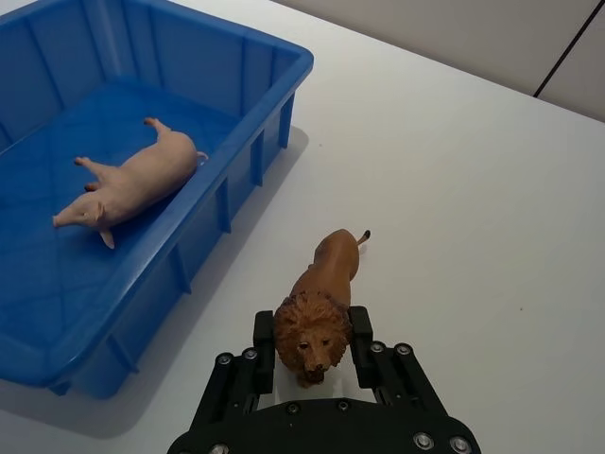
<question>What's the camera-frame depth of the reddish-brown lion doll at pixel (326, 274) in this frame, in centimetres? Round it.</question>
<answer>Roughly 17 cm from the viewpoint.</answer>
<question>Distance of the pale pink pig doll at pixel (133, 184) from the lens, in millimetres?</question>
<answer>211 mm from the camera.</answer>
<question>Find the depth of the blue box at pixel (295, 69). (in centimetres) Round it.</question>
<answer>23 cm from the camera.</answer>
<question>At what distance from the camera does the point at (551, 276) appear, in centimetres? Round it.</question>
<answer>I'd estimate 25 cm.</answer>
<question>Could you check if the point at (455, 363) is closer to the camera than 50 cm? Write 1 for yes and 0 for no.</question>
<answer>1</answer>
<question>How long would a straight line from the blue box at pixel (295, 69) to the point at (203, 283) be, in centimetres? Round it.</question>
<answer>14 cm or so.</answer>
